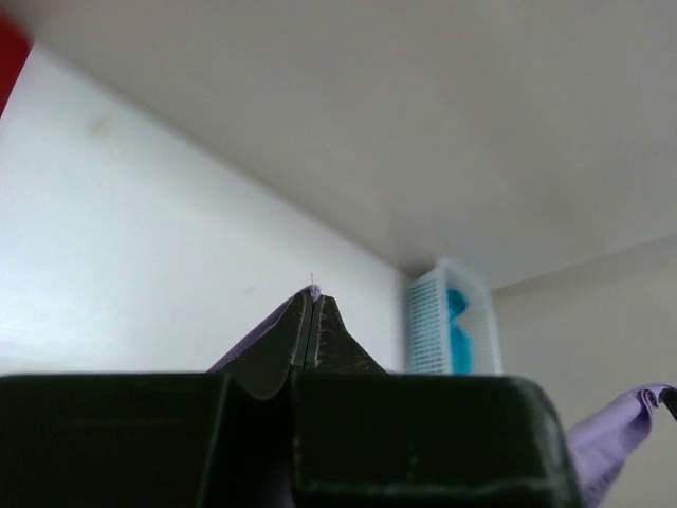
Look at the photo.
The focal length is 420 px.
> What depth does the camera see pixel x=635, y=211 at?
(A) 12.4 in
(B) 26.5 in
B
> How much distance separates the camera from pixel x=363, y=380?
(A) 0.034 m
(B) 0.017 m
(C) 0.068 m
A
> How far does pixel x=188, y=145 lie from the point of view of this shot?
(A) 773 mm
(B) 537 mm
B
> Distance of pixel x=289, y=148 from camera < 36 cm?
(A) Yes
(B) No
B
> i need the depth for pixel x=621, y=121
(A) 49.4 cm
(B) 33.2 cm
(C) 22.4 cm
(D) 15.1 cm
A
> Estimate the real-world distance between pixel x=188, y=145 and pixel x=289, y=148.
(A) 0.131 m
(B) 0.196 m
A
